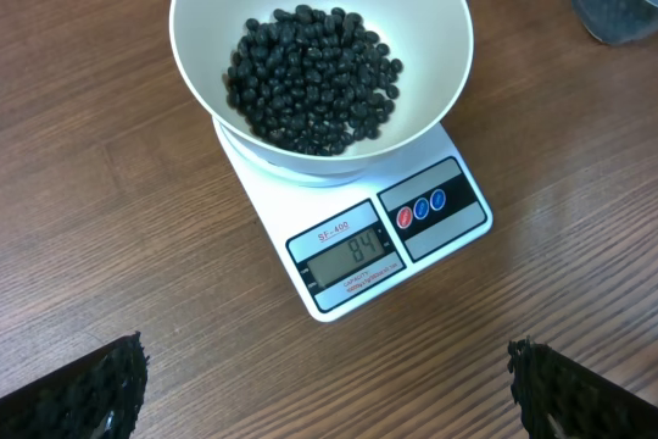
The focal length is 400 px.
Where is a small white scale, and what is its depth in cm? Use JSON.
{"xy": [360, 231], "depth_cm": 27.5}
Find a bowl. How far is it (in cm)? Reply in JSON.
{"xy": [425, 28], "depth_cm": 26.3}
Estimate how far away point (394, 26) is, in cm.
28.2
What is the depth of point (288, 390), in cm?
26.5
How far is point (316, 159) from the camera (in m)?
0.194
